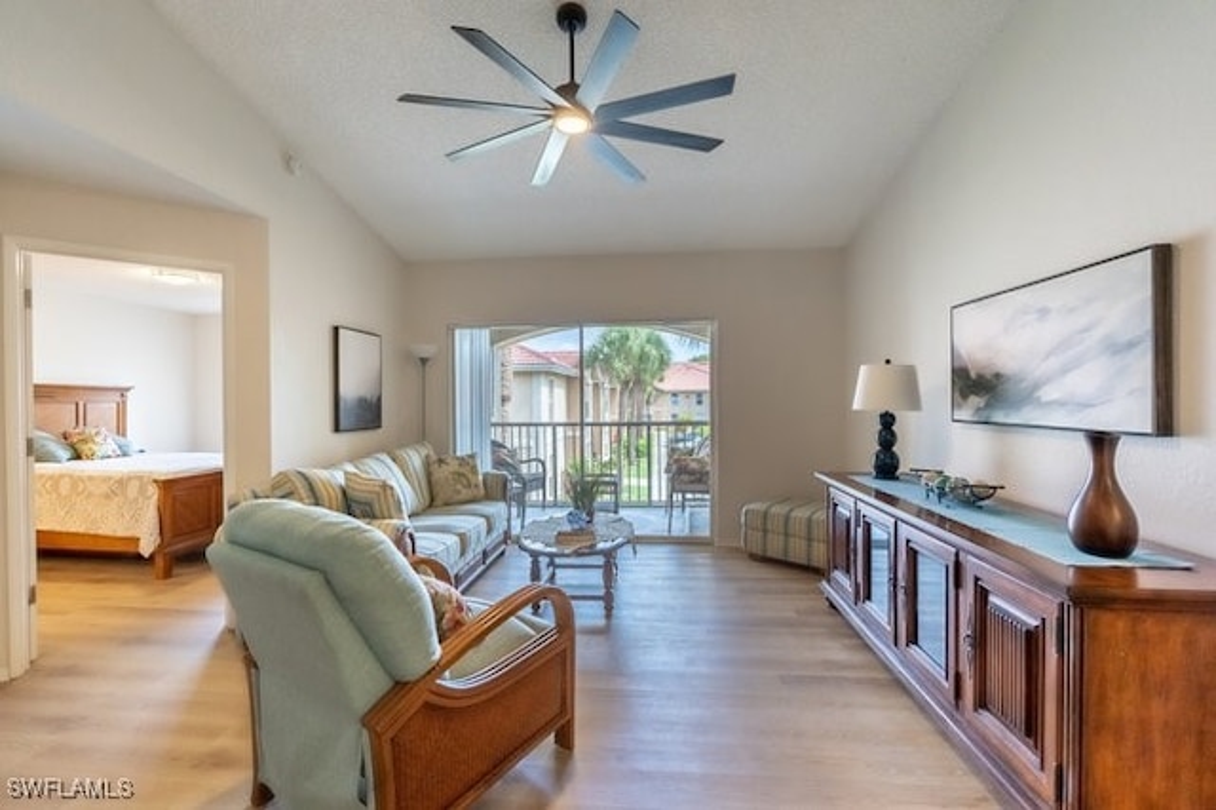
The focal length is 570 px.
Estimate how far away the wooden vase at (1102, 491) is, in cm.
166.3
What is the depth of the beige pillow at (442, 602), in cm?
179.8
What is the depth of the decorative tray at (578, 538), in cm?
321.1
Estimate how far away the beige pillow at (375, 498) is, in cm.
304.7
